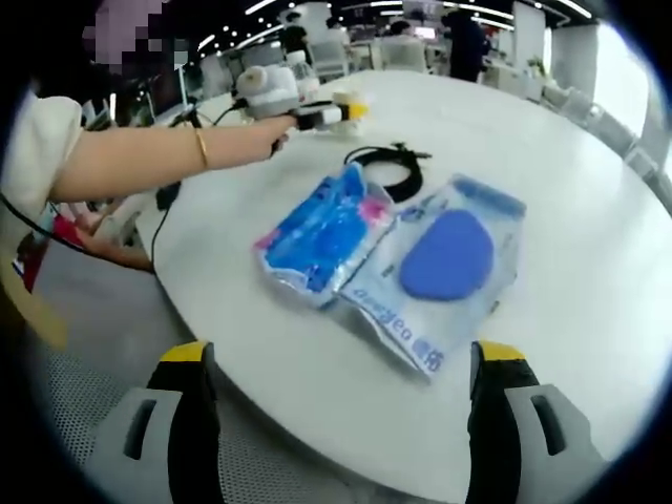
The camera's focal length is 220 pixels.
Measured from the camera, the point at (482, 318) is 14.3 centimeters away.
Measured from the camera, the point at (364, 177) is 22.1 centimeters away.
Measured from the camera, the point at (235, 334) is 18.2 centimeters away.
